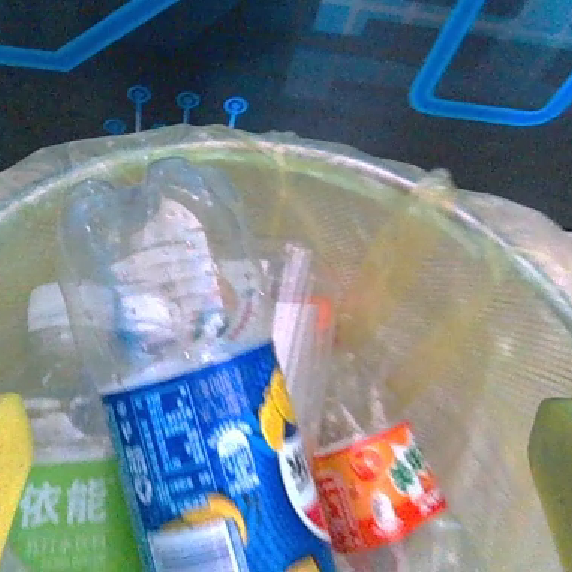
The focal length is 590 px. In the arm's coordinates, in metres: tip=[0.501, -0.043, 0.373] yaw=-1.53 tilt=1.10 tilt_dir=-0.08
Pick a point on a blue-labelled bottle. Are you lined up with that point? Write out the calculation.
Blue-labelled bottle: at (196, 430)
Where the gripper would land if lowered straight down: (214, 501)
Offset right in the picture ≈ -0.007 m
Offset up in the picture ≈ 0.016 m
Picture right, in the arm's axes = (cos(yaw), sin(yaw)) = (cos(-1.53), sin(-1.53)) = (0.041, -0.999)
Picture up, in the arm's axes = (-sin(yaw), cos(yaw)) = (0.999, 0.041)
Move = offset right × picture right + offset up × picture up = -0.007 × (0.041, -0.999) + 0.016 × (0.999, 0.041) = (0.016, 0.008) m
Target = tip + move = (0.501, -0.043) + (0.016, 0.008) = (0.517, -0.035) m
Length of the move = √(0.016² + 0.008²) = 0.018 m
Lined up (within 0.02 m)? 0.018 < 0.02, so yes
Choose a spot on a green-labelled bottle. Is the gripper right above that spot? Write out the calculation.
Green-labelled bottle: at (69, 509)
Where the gripper would land if lowered straight down: (214, 501)
Offset right in the picture ≈ -0.040 m
Offset up in the picture ≈ 0.002 m
Picture right, in the arm's axes = (cos(yaw), sin(yaw)) = (cos(-1.53), sin(-1.53)) = (0.041, -0.999)
Picture up, in the arm's axes = (-sin(yaw), cos(yaw)) = (0.999, 0.041)
Move = offset right × picture right + offset up × picture up = -0.040 × (0.041, -0.999) + 0.002 × (0.999, 0.041) = (0.000, 0.040) m
Target = tip + move = (0.501, -0.043) + (0.000, 0.040) = (0.501, -0.003) m
Length of the move = √(0.000² + 0.040²) = 0.040 m
Lined up (within 0.02 m)? 0.040 ≥ 0.02, so no
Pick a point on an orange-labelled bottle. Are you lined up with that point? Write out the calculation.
Orange-labelled bottle: at (379, 490)
Where the gripper would land if lowered straight down: (214, 501)
Offset right in the picture ≈ 0.083 m
Offset up in the picture ≈ 0.021 m
Picture right, in the arm's axes = (cos(yaw), sin(yaw)) = (cos(-1.53), sin(-1.53)) = (0.041, -0.999)
Picture up, in the arm's axes = (-sin(yaw), cos(yaw)) = (0.999, 0.041)
Move = offset right × picture right + offset up × picture up = 0.083 × (0.041, -0.999) + 0.021 × (0.999, 0.041) = (0.024, -0.082) m
Target = tip + move = (0.501, -0.043) + (0.024, -0.082) = (0.525, -0.125) m
Length of the move = √(0.024² + (-0.082)²) = 0.085 m
Lined up (within 0.02 m)? 0.085 ≥ 0.02, so no
